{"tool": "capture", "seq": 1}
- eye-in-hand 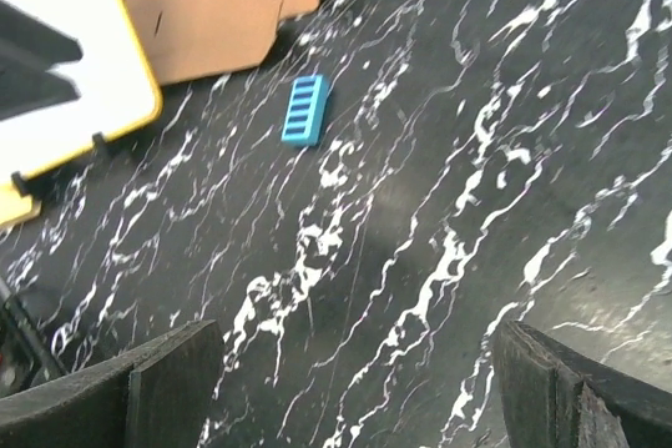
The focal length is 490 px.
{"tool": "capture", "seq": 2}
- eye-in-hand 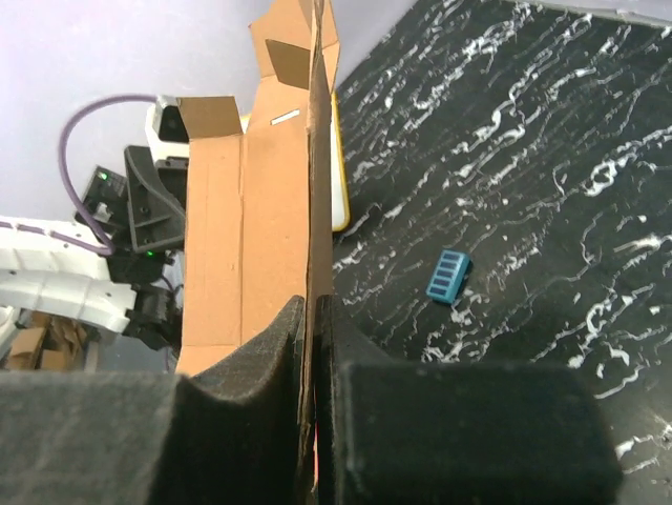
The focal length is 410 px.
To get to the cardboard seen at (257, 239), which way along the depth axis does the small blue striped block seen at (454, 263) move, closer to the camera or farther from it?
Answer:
closer
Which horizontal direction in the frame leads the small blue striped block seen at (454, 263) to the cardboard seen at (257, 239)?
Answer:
left
